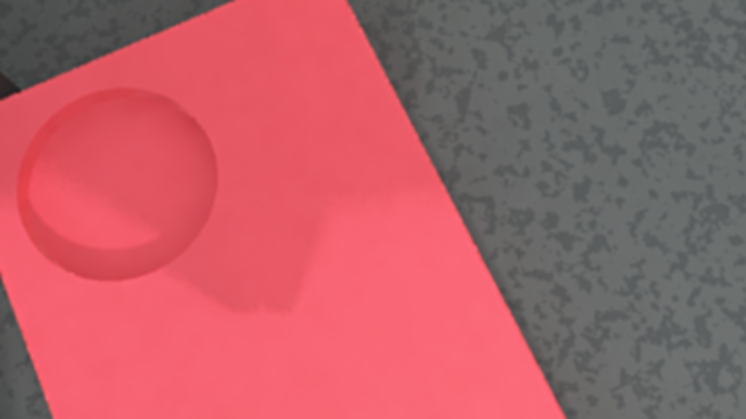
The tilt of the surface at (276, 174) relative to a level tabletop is 0 deg.
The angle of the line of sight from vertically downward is 12 deg.
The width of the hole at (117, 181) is 47 mm.
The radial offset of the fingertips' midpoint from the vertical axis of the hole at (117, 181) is 71 mm.
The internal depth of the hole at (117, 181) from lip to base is 7 mm.
